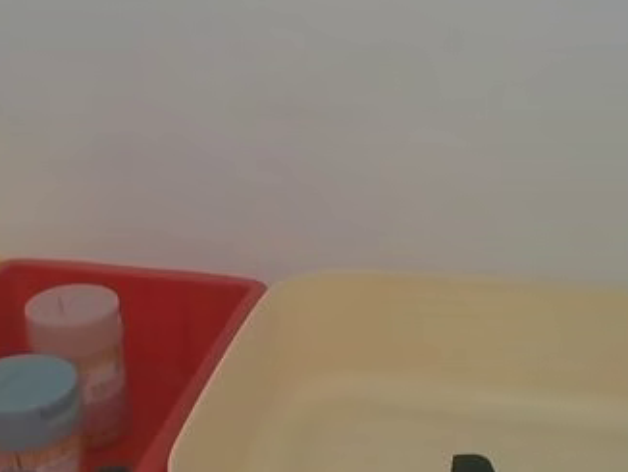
Point to the blue jar, then give the depth in cm. <22, 438>, 29 centimeters
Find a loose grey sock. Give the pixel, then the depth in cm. not in this picture
Can you see the cream bin? True or false? true
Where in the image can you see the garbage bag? not in this picture
